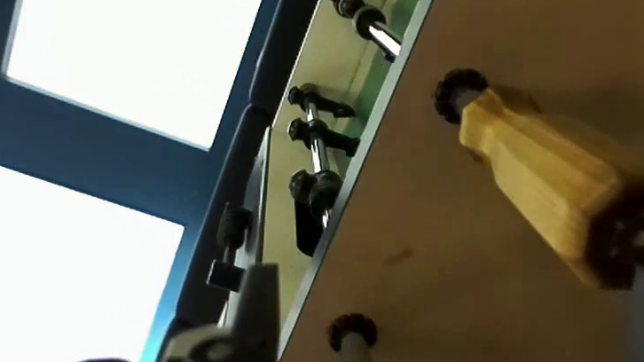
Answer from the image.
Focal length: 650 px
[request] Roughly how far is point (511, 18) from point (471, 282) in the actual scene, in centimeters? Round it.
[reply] 15
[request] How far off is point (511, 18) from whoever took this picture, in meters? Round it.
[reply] 0.33
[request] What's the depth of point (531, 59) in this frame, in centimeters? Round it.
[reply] 33
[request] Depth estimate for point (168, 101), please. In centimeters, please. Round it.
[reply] 395
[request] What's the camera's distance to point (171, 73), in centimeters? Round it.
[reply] 390
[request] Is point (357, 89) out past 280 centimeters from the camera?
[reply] No
